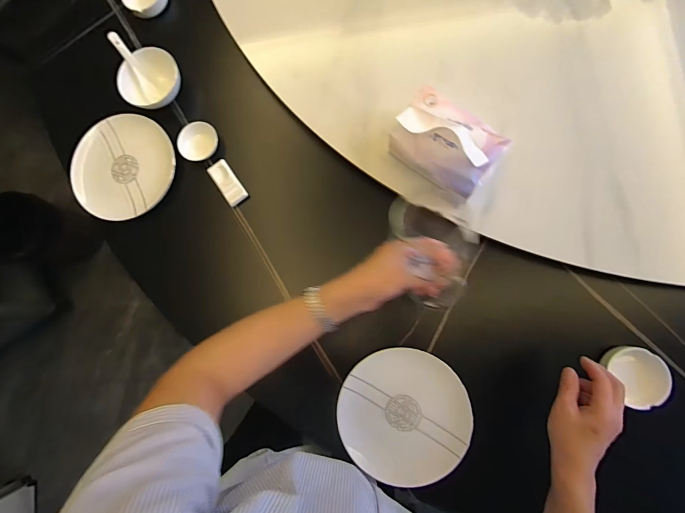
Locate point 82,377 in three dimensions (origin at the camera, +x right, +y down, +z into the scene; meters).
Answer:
(-1.075, 0.502, 1.407)

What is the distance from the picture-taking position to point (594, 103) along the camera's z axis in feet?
1.709

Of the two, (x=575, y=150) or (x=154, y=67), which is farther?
(x=154, y=67)

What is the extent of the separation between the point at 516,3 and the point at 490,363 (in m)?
0.627

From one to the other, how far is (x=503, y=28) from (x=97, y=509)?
2.571ft

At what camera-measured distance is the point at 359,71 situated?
1.991ft

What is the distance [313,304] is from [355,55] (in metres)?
0.476

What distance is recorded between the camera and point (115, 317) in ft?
4.854

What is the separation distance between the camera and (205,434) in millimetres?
282

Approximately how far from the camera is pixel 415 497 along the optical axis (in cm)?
54.6

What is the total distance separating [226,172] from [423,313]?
433mm

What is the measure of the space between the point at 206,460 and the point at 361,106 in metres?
0.552

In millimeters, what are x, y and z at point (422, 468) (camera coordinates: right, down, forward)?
(122, 326, 524)

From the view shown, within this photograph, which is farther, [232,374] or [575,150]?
[575,150]

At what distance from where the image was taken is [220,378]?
34.6 centimetres

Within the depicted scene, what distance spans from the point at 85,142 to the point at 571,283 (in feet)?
2.992

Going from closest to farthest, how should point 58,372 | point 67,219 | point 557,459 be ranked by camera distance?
point 557,459 < point 67,219 < point 58,372

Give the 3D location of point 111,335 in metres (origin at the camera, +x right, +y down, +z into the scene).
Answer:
(-0.991, 0.338, 1.455)

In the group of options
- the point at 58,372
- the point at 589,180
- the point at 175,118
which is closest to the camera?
the point at 589,180

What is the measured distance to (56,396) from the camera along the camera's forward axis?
1610mm

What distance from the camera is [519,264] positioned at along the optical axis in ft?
1.919

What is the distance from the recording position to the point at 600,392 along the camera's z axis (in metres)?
0.397

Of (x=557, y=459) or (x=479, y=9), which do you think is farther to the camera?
(x=479, y=9)
